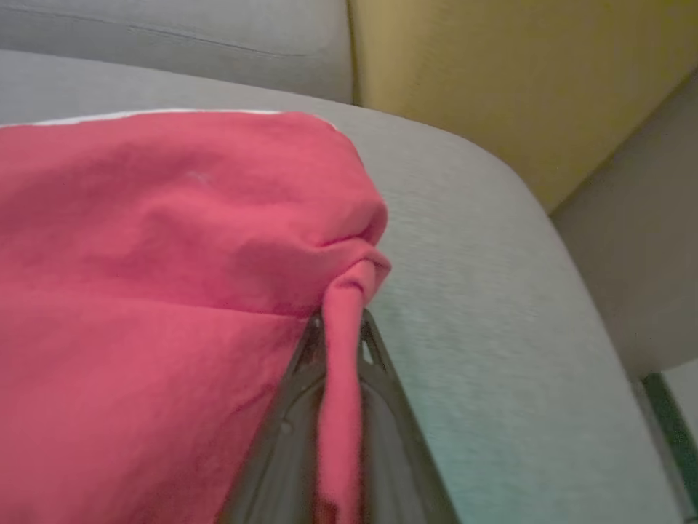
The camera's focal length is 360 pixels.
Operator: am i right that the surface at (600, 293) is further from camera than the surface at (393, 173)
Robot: yes
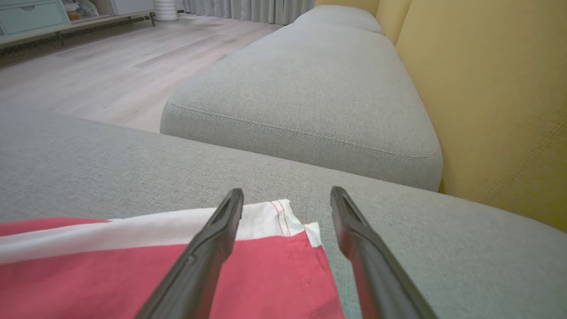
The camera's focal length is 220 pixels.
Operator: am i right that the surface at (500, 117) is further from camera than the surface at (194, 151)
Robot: yes
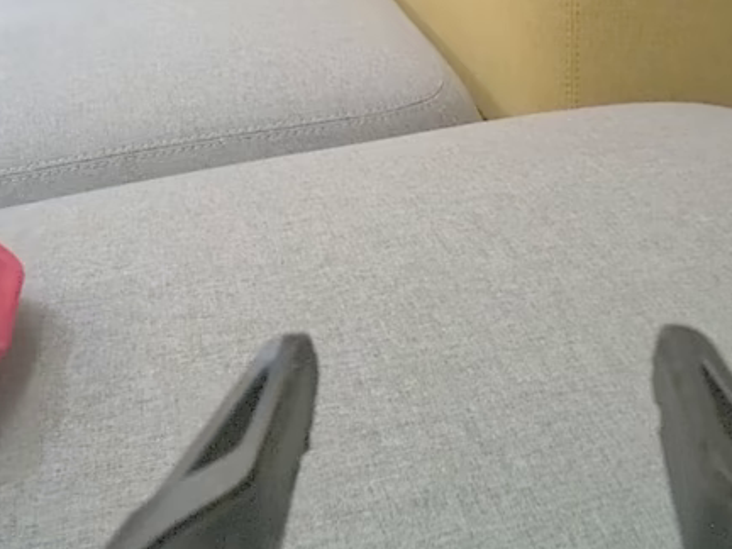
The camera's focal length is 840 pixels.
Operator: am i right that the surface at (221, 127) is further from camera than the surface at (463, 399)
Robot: yes
